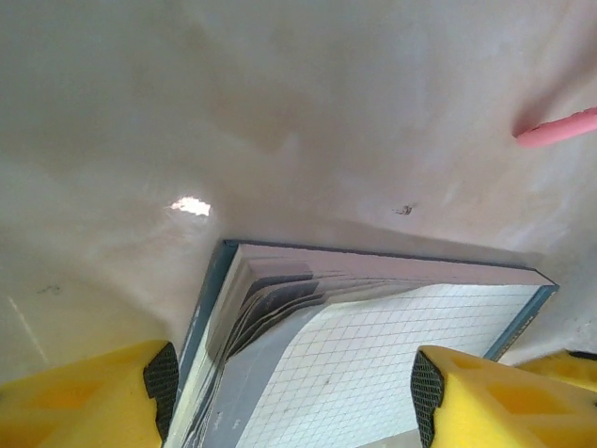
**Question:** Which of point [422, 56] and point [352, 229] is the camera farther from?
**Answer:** That would be point [352, 229].

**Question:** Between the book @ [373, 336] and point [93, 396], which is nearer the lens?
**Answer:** Point [93, 396] is closest.

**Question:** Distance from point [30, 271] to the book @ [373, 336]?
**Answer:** Straight line: 8.9 cm.

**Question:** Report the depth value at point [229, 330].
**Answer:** About 8.5 cm from the camera.

